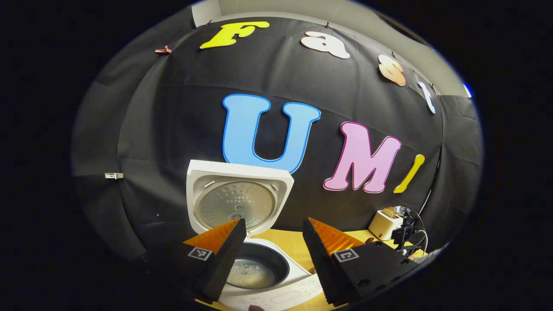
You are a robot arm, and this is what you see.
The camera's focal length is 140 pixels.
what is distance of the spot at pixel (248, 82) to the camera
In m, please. roughly 0.420 meters
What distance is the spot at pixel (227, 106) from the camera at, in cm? roughly 42.4 centimeters
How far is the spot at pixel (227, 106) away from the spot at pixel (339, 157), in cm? roughly 45.1 centimeters
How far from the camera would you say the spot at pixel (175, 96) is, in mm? roughly 401 millimeters
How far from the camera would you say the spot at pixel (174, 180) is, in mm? roughly 477 millimeters
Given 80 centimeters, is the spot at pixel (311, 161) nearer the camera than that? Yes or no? yes
